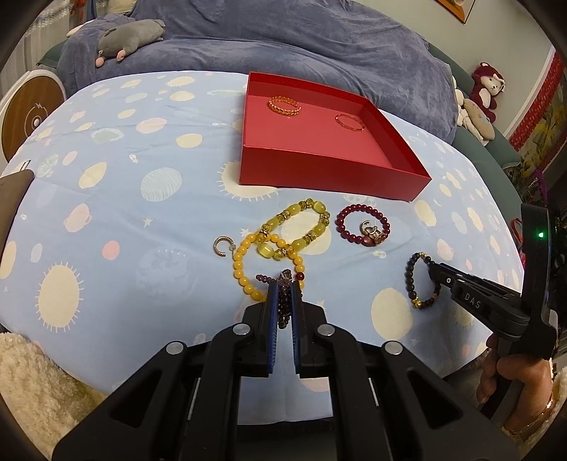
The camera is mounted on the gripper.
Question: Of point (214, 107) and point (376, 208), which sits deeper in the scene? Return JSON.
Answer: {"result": "point (214, 107)"}

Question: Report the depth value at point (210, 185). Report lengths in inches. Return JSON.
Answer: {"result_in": 8.3}

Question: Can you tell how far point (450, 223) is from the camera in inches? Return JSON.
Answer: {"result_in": 11.2}

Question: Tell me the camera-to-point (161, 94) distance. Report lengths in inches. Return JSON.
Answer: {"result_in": 11.9}

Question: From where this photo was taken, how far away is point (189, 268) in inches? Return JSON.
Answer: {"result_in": 6.3}

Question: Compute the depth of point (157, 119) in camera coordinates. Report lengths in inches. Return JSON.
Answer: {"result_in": 10.1}

